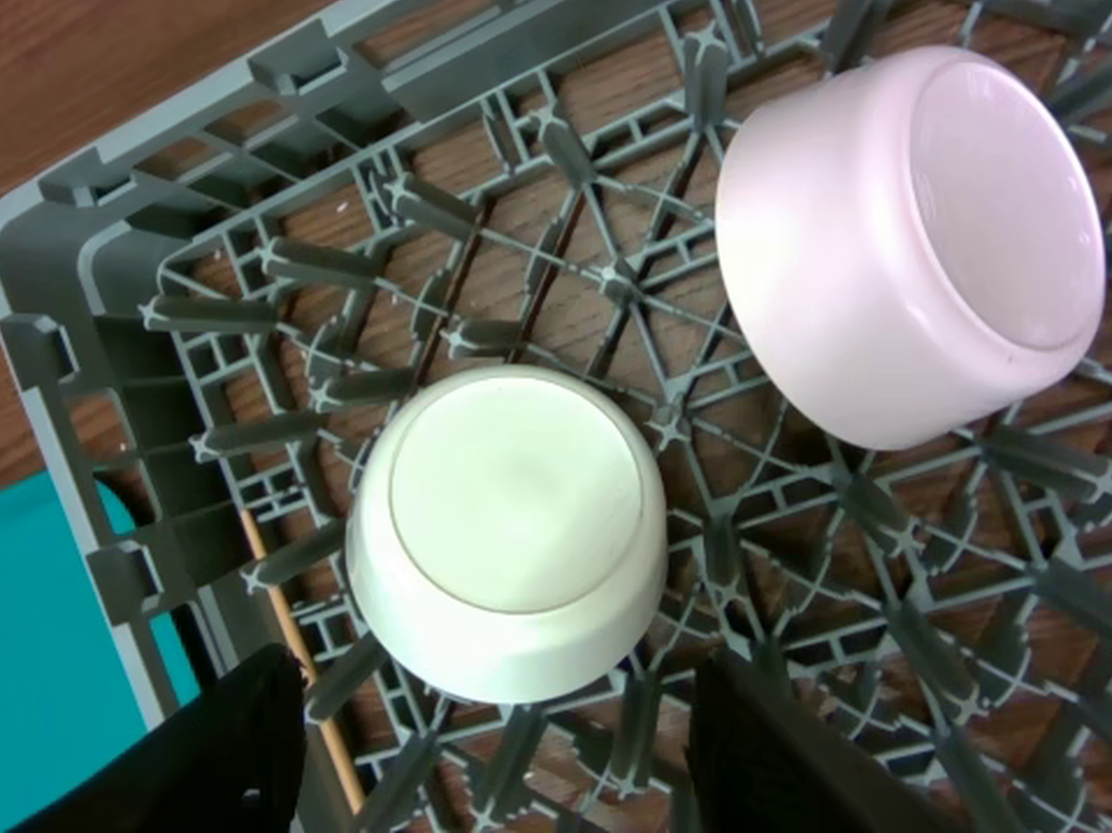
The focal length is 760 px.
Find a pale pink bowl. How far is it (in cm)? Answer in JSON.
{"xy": [920, 230], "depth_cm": 18.0}
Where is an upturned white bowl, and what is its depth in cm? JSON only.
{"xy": [507, 530], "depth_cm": 23.4}
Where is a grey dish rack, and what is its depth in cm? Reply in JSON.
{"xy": [87, 346], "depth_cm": 31.1}
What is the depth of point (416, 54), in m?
0.272
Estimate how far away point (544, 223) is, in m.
0.322
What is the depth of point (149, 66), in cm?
37.2
